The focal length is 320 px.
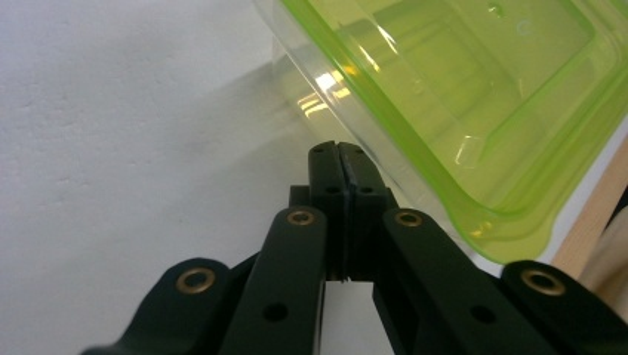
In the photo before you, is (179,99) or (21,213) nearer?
(21,213)

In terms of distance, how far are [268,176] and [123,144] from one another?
47 mm

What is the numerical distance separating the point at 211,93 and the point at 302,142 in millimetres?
38

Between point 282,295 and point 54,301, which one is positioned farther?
point 54,301

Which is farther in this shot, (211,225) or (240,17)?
(240,17)

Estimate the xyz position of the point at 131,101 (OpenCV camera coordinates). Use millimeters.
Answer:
(-61, -26, 107)

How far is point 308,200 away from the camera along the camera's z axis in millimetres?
85

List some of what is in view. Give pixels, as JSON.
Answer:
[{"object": "container", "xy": [474, 95]}]

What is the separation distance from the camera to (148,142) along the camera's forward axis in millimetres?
104

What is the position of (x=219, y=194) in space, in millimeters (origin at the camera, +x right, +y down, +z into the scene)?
(-31, 5, 106)

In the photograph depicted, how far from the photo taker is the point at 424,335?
0.185ft

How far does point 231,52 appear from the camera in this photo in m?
0.126

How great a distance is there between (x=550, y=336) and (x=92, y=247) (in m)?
0.107

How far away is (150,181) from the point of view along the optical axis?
0.100 meters

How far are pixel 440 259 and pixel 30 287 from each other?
100 millimetres

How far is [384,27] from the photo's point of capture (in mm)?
160

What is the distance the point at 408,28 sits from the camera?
0.542ft

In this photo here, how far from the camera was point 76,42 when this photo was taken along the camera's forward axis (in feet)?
0.352
